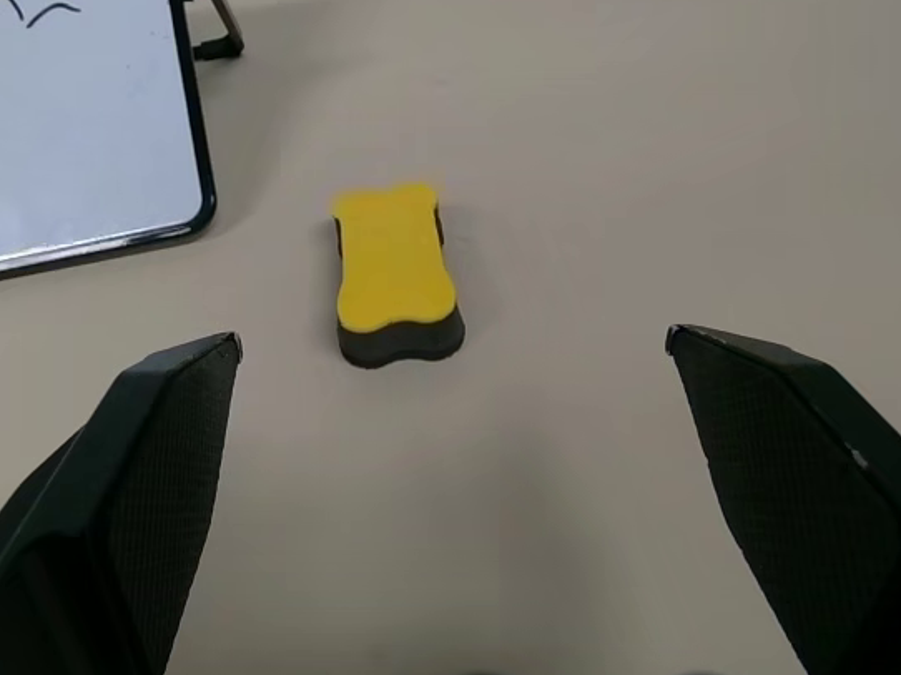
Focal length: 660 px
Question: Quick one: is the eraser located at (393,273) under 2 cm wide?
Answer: No.

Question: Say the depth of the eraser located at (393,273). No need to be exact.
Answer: Around 19 cm.

